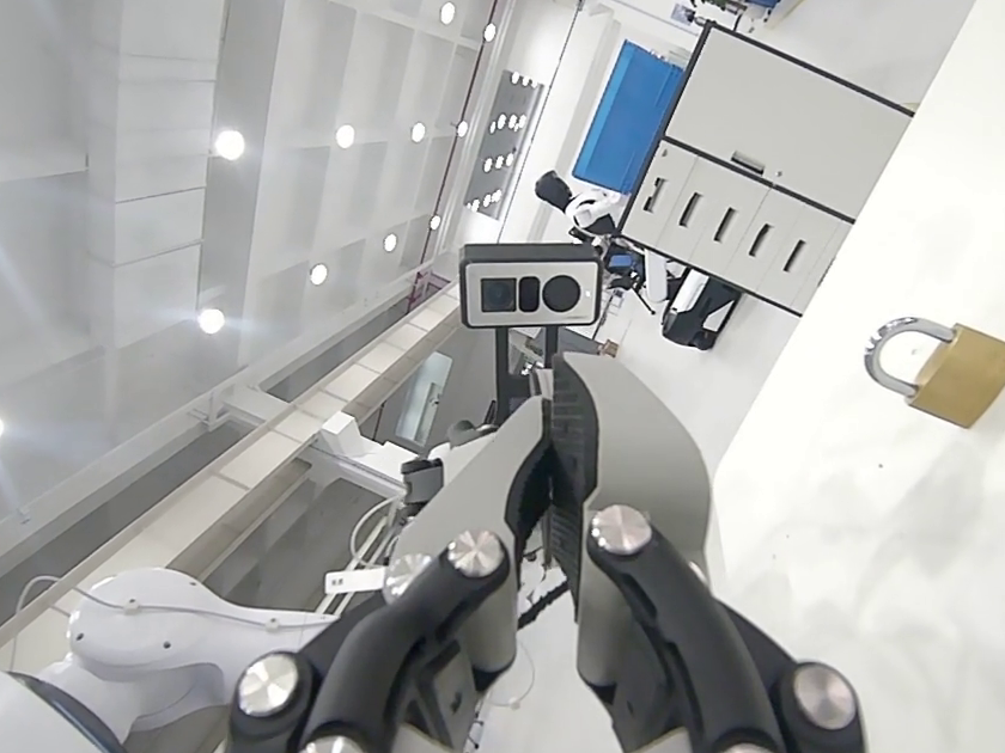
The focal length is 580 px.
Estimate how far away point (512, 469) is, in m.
0.11
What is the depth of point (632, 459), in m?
0.10
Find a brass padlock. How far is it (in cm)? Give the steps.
Position in the image: (962, 377)
Edge pixels: (919, 409), (956, 324)
Span in the image = sqrt((956 - 919)**2 + (409 - 324)**2) = 93 px
Actual span ~ 4.3 cm
Distance = focal length * actual span / span in the image = 580 * 4.3 / 93 = 26.8 cm
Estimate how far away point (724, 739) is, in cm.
6.1
